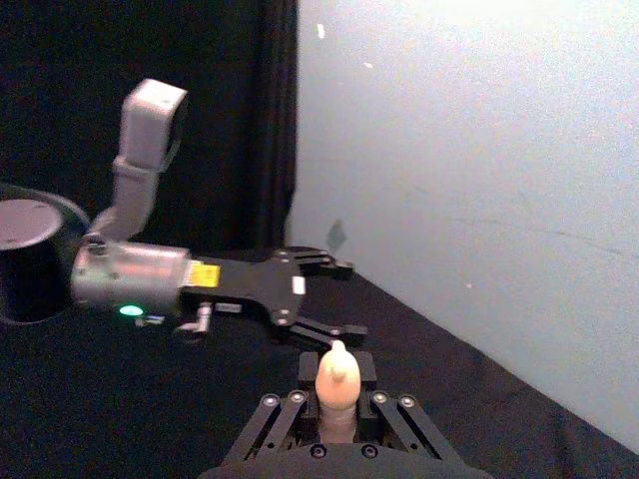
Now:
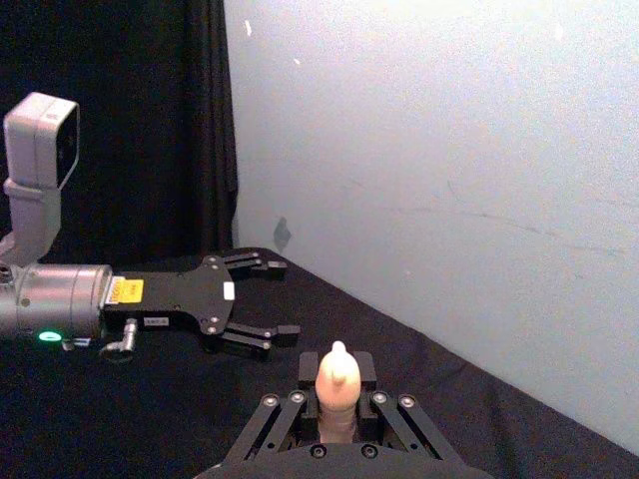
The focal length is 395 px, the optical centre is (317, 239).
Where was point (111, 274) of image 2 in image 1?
[190, 258]
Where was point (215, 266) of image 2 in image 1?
[285, 260]
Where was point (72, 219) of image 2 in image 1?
hidden
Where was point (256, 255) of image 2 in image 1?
[324, 253]
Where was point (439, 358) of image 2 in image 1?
[495, 376]
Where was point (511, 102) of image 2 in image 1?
[600, 115]
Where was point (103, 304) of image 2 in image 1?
[182, 285]
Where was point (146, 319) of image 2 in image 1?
[218, 305]
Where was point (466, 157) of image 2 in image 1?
[543, 170]
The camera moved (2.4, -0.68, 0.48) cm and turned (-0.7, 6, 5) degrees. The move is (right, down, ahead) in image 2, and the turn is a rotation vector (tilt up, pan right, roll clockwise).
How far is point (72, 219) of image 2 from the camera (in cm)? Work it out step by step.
In image 1: hidden, so can't triangulate
Estimated depth ~ 81.9 cm
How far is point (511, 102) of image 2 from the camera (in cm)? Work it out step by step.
In image 1: (600, 115)
Lens distortion: small
Without the rotation = (600, 115) rotated by (0.7, -6, -5) degrees = (532, 97)
Shift in x = 532 - 511 = 21 px
Pixels from centre = 532 - 317 = 215 px
Depth = (focal length * move right - pixels from centre * move ahead) / shift = (395 * 2.4 - 215 * 0.48) / 21 = (948 - 103.2) / 21 = 844.8 / 21 = 40.2 cm
